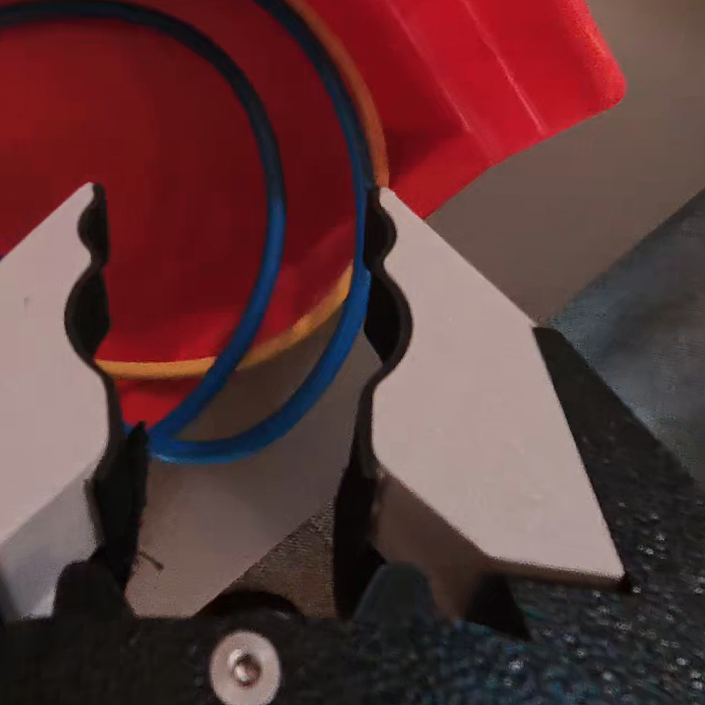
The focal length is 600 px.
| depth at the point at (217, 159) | 20.8 centimeters. |
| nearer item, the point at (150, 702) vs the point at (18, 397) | The point at (150, 702). |
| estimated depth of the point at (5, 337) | 8.1 centimeters. |
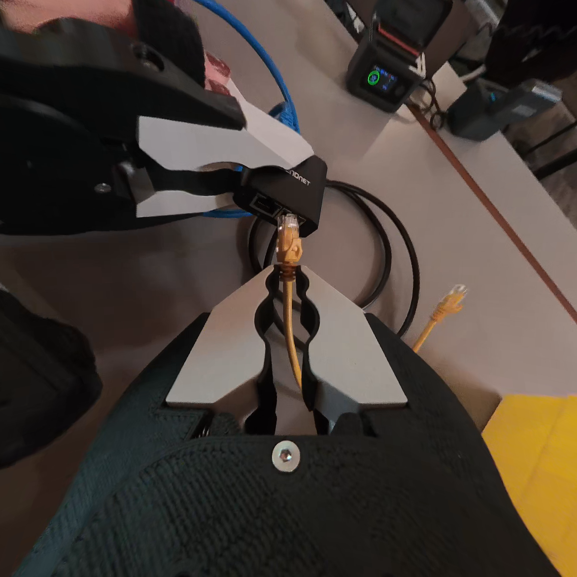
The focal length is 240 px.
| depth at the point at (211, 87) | 10.9 centimeters. |
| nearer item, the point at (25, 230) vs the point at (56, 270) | The point at (25, 230). |
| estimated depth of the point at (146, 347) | 16.0 centimeters. |
